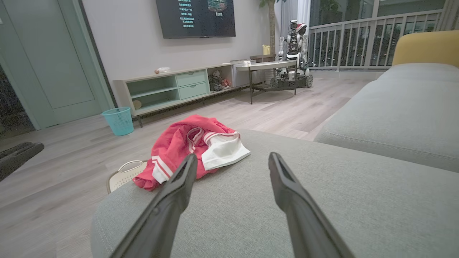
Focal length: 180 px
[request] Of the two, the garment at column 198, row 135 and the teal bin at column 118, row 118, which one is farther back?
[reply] the teal bin
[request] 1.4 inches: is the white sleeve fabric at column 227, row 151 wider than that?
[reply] yes
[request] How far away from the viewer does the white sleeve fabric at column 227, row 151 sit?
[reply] about 15.3 inches
